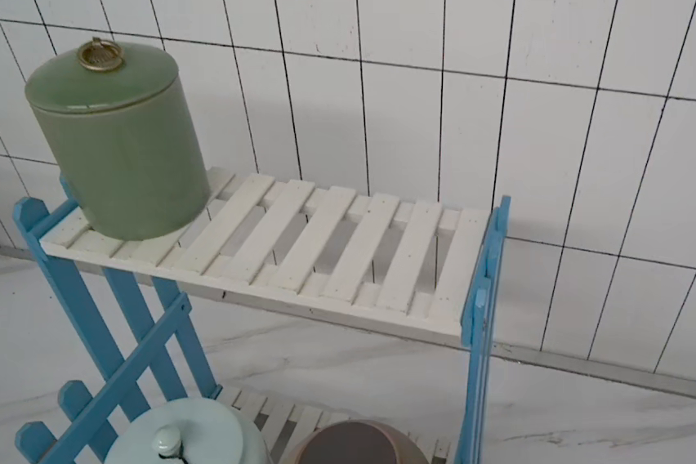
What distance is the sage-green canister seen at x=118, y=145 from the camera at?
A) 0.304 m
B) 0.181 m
A) 0.304 m
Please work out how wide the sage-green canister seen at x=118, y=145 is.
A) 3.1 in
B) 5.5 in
A) 3.1 in
